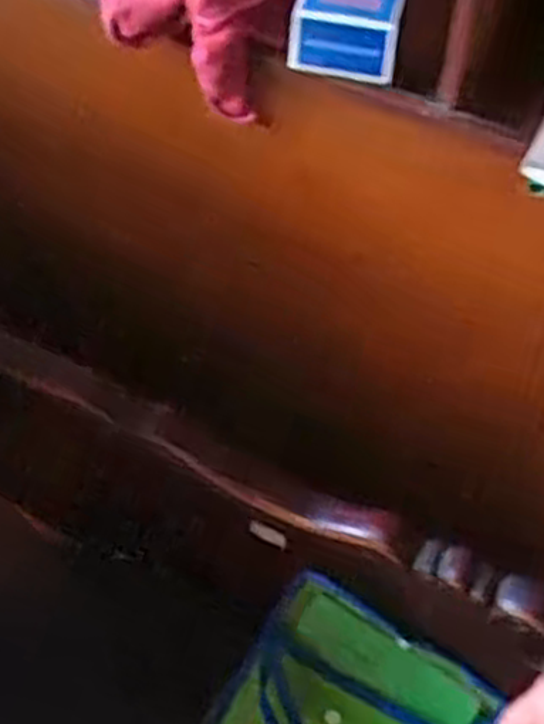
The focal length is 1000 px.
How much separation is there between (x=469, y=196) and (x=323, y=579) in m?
0.299

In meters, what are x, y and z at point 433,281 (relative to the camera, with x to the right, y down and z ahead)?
(0.118, -0.059, 0.726)

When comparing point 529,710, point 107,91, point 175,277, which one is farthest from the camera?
point 175,277

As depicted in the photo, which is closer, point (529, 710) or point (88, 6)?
point (529, 710)

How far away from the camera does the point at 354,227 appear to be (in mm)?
718

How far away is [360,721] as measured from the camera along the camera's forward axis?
2.484 feet

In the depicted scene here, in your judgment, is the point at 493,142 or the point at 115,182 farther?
the point at 115,182

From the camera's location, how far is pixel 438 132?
636 millimetres

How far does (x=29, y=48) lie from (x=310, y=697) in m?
0.514

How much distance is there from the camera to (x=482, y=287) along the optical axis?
2.348 ft

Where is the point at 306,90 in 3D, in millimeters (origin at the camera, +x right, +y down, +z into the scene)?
(22, -178, 645)

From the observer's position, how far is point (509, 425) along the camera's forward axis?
0.782 metres

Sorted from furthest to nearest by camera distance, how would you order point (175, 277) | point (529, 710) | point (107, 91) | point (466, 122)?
point (175, 277), point (107, 91), point (466, 122), point (529, 710)

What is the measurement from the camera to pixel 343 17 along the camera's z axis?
59.7cm

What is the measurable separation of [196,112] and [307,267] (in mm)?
146

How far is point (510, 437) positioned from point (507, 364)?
6.9 cm

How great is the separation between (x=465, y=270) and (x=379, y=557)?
0.682 feet

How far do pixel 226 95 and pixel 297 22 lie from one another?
3.21 inches

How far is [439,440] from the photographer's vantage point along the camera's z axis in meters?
0.812

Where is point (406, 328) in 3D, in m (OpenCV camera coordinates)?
(0.103, -0.026, 0.762)

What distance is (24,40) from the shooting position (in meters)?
0.691

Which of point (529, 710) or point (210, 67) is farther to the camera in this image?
point (210, 67)

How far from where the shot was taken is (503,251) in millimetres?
687
